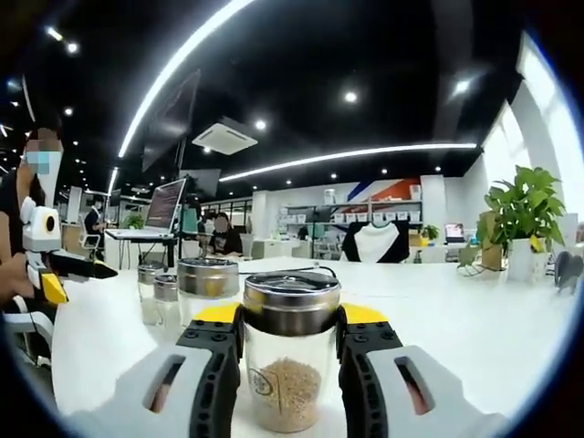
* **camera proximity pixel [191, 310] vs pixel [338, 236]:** pixel [191, 310]
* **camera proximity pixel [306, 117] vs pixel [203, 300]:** pixel [203, 300]
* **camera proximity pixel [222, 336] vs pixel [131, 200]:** pixel [222, 336]
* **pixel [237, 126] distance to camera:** 9.3 feet
